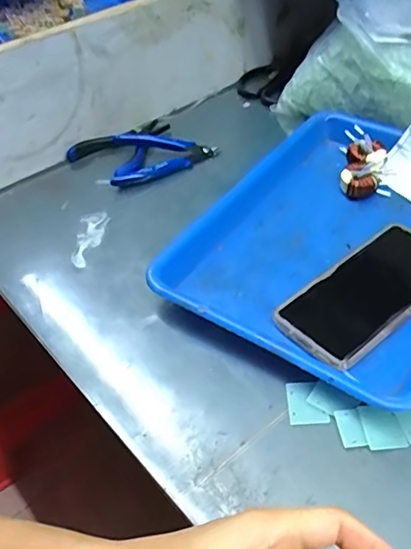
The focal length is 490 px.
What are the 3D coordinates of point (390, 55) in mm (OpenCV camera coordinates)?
(196, -226, 541)

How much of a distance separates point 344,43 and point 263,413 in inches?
16.91

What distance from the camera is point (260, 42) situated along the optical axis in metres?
0.72

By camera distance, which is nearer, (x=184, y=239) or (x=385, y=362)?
(x=385, y=362)

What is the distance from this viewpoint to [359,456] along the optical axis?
322mm

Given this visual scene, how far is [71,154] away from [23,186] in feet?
0.21

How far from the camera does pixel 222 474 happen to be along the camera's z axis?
325 mm

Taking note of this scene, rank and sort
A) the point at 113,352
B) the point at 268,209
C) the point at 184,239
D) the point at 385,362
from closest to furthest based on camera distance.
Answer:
the point at 385,362, the point at 113,352, the point at 184,239, the point at 268,209

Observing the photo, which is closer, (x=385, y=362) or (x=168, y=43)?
(x=385, y=362)

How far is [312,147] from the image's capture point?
22.66 inches

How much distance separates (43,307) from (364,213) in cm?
32.6

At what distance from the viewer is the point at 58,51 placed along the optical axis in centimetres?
54.6

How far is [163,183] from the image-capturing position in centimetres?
57.7

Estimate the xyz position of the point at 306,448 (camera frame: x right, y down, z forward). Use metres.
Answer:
(0.072, 0.124, 0.333)

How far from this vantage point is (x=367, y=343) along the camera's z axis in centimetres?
37.7

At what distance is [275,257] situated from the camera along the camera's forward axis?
0.47 m

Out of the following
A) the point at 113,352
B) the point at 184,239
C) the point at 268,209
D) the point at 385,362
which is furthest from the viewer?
the point at 268,209

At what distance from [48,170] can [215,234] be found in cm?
23.6

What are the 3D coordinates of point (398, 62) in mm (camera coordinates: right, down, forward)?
(205, -218, 539)

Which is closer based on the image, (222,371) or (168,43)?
(222,371)

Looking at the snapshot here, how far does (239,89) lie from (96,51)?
0.22 m

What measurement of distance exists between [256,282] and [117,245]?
14.5 centimetres

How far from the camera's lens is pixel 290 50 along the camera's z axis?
0.76 meters
